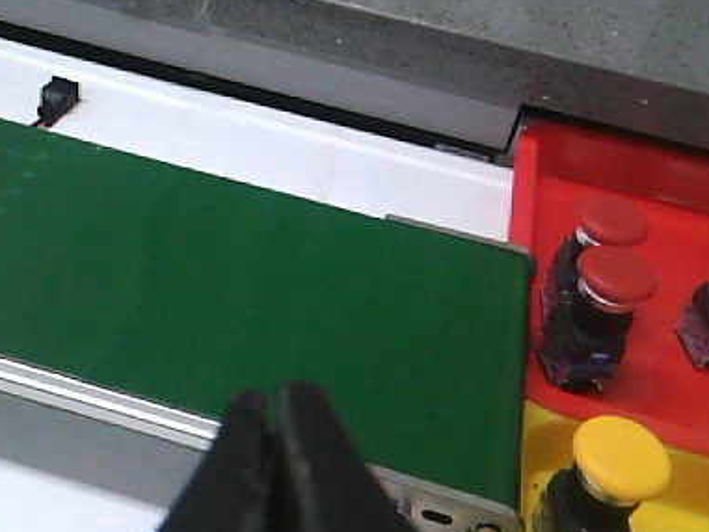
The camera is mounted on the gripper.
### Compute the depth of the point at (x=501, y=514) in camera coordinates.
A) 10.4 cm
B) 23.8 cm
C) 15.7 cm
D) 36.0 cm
D) 36.0 cm

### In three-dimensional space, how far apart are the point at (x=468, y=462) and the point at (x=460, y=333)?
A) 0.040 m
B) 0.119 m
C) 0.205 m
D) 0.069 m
D) 0.069 m

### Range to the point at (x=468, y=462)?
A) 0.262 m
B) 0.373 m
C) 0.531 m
B) 0.373 m

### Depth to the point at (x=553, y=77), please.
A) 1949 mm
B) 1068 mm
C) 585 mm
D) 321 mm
C) 585 mm

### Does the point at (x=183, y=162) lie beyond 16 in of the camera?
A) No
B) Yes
B) Yes

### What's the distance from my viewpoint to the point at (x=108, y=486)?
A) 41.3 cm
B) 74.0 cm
A) 41.3 cm

